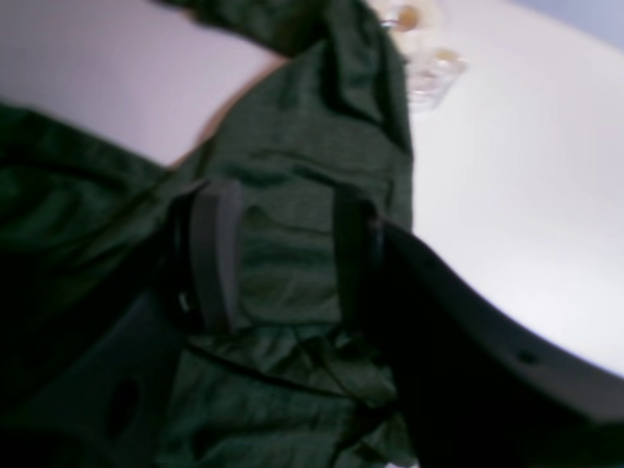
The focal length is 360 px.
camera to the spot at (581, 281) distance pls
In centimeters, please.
27.6 cm
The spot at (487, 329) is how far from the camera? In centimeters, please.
6.2 cm
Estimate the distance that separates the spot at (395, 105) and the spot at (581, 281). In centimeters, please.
18.9 cm
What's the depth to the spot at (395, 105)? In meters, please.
0.268 m
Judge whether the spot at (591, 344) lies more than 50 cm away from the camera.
No
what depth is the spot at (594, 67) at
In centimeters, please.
33.5 cm
